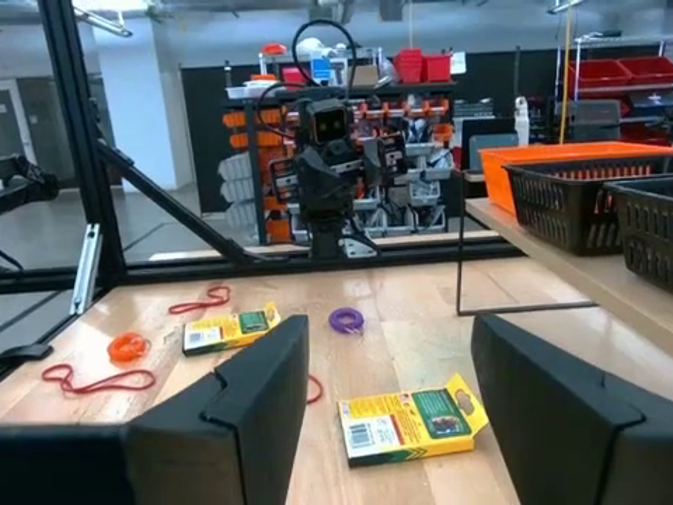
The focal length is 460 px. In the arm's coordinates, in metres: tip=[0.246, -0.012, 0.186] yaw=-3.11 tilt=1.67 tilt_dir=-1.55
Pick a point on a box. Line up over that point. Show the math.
Box: pixel (404, 427)
Going straight down, the gripper lands: below the picture
Gap right in the picture ≈ 0.026 m
Gap up in the picture ≈ 0.211 m
Picture right, in the arm's axes = (cos(yaw), sin(yaw)) = (cos(-3.11), sin(-3.11)) = (-1.000, -0.032)
Picture up, in the arm's axes = (-sin(yaw), cos(yaw)) = (0.032, -1.000)
Move = gap right × picture right + gap up × picture up = 0.026 × (-1.000, -0.032) + 0.211 × (0.032, -1.000) = (-0.019, -0.212) m
Goal = tip + move = (0.246, -0.012) + (-0.019, -0.212) = (0.227, -0.224) m
Length of the move = √((-0.019)² + (-0.212)²) = 0.213 m
Lined up before the move (within 0.02 m)? 0.213 ≥ 0.02, so no
